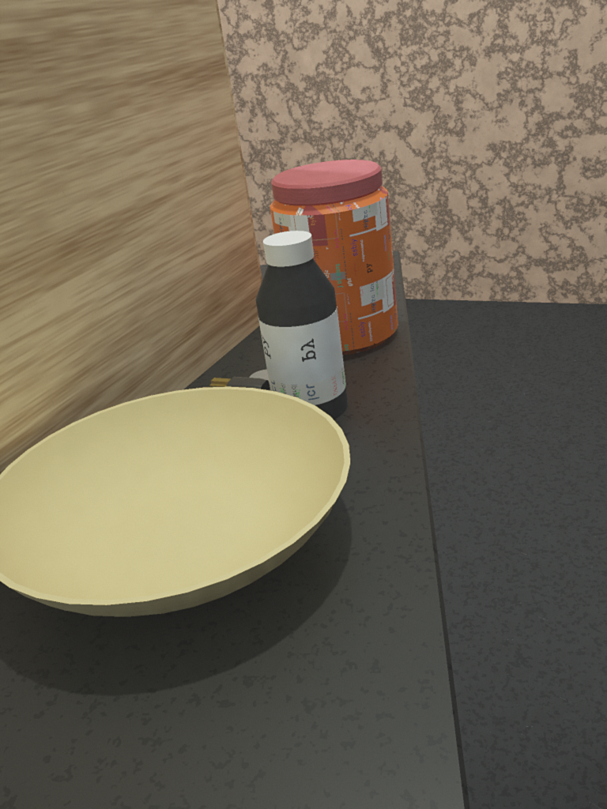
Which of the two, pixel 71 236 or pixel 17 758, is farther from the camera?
pixel 71 236

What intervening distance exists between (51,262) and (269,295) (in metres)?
0.129

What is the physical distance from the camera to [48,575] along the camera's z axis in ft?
1.226

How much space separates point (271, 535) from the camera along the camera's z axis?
39.6 cm

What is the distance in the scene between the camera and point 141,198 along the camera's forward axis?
510mm

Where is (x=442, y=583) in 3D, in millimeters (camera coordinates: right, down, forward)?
(284, 364, 1547)

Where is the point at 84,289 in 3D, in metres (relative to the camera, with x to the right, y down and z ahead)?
(-0.135, -0.071, 0.470)

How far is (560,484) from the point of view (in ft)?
5.864

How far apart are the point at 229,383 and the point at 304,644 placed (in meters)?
0.250

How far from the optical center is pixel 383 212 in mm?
557

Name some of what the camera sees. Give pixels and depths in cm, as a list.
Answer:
- bottle [300,325]: 46.8 cm
- jar [345,241]: 54.5 cm

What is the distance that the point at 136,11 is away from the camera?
1.595ft

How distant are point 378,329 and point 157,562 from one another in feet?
0.900

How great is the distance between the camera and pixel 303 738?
0.290 m

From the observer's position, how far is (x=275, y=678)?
31.8cm

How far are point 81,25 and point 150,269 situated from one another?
15.3cm

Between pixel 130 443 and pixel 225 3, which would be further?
pixel 225 3
